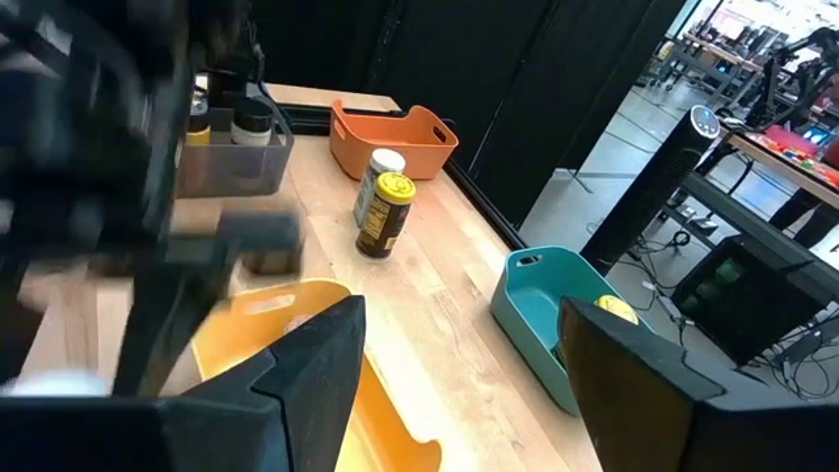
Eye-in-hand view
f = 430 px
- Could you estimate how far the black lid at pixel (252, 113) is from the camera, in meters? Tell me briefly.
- The distance from the camera to the black lid at pixel (252, 113) is 0.510m.
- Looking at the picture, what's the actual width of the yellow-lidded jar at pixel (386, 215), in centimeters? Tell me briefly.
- The real-world width of the yellow-lidded jar at pixel (386, 215) is close to 4.8cm.
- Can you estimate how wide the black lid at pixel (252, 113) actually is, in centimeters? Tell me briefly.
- The physical width of the black lid at pixel (252, 113) comes out to 4.4cm.
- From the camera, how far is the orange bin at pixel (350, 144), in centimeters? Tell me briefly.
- The orange bin at pixel (350, 144) appears at a camera distance of 64.5cm.
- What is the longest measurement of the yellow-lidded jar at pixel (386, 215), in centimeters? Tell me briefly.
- At its longest, the yellow-lidded jar at pixel (386, 215) measures roughly 11.3cm.
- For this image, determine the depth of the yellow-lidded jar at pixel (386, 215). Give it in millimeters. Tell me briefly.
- The yellow-lidded jar at pixel (386, 215) lies at roughly 518mm from the camera.
